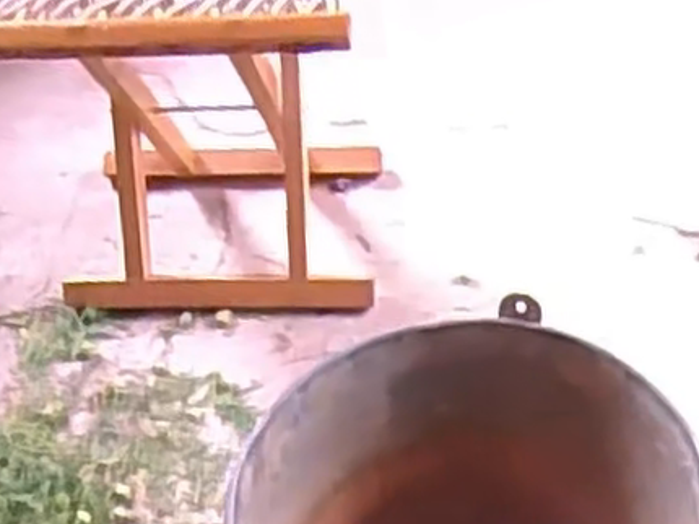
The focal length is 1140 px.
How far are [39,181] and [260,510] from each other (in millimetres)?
766

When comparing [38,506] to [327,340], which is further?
[327,340]

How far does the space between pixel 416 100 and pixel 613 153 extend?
26.6cm

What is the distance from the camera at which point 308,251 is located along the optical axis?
46.77 inches

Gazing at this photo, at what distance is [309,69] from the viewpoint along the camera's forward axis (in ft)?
4.896

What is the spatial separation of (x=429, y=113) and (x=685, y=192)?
343mm

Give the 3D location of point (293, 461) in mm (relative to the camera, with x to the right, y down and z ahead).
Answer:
(-38, 136, 773)

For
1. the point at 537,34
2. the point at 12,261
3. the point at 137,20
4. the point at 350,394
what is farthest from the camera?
the point at 537,34

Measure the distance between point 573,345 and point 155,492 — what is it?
43.3 centimetres

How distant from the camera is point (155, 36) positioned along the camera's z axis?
0.971 meters

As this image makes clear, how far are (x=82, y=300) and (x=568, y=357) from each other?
603mm

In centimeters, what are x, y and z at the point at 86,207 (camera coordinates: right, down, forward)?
(-30.5, -6.2, 134.1)

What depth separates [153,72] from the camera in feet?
4.927

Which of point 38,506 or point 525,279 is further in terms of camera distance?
point 525,279

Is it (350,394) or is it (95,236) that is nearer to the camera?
(350,394)

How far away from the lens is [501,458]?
0.851 meters

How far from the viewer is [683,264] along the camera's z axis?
120.2 cm

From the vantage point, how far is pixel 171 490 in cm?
102.2

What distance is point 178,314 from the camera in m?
1.182

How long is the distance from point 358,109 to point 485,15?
368 mm

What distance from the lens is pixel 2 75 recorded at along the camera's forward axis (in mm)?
1554

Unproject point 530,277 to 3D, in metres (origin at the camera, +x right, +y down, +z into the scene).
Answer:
(0.193, 0.017, 1.205)

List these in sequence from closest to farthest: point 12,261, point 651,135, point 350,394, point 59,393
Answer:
point 350,394 → point 59,393 → point 12,261 → point 651,135
